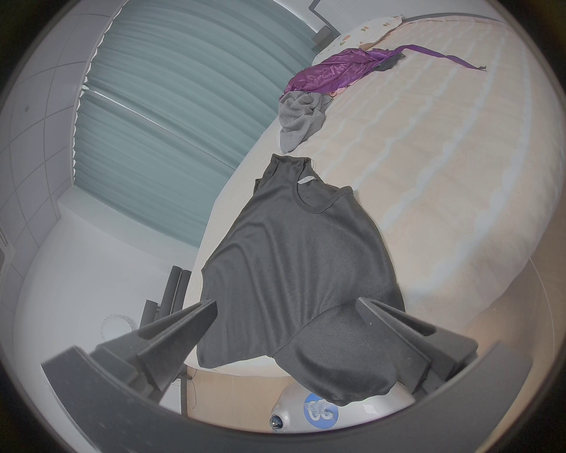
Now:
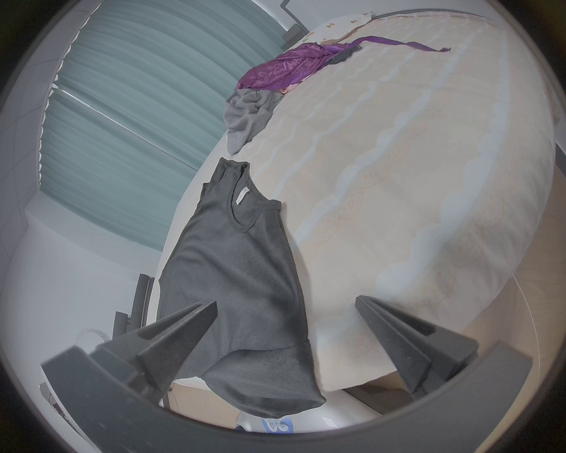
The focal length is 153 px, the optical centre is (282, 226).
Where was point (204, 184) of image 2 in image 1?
[257, 180]
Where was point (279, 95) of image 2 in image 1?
[328, 98]
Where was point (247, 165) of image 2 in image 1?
[308, 160]
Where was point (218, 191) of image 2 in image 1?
[277, 182]
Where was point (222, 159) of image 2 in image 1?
[274, 155]
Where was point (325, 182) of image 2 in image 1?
[406, 178]
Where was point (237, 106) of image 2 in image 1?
[293, 108]
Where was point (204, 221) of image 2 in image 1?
[265, 212]
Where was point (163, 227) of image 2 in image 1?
[198, 223]
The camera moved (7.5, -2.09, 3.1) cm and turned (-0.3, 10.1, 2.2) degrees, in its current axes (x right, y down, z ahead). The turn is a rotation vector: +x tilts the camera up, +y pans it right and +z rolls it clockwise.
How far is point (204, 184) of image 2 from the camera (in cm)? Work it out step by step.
Match in image 1: (257, 180)
Lens distortion: too large to triangulate
Estimated depth ≈ 46.7 cm
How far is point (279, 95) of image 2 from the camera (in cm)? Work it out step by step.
Match in image 1: (328, 98)
Lens distortion: too large to triangulate
Estimated depth ≈ 38.3 cm
